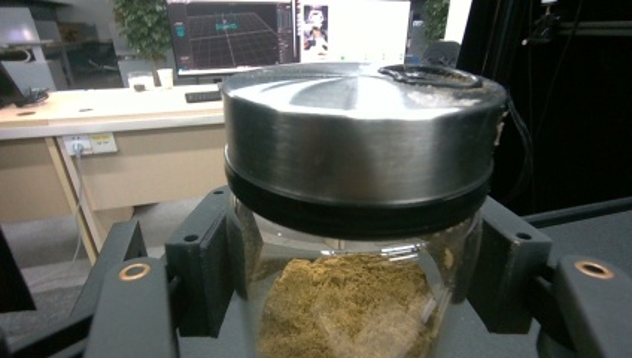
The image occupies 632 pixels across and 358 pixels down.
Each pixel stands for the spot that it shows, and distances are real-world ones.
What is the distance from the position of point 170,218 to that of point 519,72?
6.083 ft

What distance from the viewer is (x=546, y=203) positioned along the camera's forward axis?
1.174m

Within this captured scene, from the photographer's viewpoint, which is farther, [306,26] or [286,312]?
[306,26]

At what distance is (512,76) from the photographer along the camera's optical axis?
1.146 m

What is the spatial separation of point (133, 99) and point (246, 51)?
583mm

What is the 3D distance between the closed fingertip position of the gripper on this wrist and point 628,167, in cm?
123.3

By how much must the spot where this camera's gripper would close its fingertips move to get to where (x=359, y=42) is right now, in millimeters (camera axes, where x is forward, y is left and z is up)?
(1622, -236, 740)

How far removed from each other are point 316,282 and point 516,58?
52.69 inches

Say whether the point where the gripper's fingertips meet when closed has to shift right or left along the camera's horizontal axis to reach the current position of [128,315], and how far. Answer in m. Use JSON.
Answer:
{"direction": "left", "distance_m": 0.042}

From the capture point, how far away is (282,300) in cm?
6.9

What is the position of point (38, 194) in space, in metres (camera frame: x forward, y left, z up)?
(1.201, 1.036, -0.059)

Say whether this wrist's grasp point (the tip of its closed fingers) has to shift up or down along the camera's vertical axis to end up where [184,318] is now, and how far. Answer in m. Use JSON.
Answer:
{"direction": "down", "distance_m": 0.026}

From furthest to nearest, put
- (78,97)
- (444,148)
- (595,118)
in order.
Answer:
(78,97) → (595,118) → (444,148)

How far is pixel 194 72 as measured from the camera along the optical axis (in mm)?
1582

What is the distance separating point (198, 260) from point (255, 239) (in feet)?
0.046

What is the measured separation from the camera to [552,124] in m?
1.098

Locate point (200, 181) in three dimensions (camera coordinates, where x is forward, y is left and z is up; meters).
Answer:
(1.387, 0.488, -0.010)

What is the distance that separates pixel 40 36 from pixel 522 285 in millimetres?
4708

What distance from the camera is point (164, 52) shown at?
3.149 m

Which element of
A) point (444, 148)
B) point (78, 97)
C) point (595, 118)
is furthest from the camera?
point (78, 97)

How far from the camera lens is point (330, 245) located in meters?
0.061

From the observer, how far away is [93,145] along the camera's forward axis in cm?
119.8

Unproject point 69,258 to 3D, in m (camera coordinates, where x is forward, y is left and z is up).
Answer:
(1.563, 1.195, -0.390)

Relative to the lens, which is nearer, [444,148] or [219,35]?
[444,148]

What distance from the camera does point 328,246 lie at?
0.061 meters

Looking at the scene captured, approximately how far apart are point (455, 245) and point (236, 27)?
173.9 centimetres

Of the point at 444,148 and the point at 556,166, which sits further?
the point at 556,166
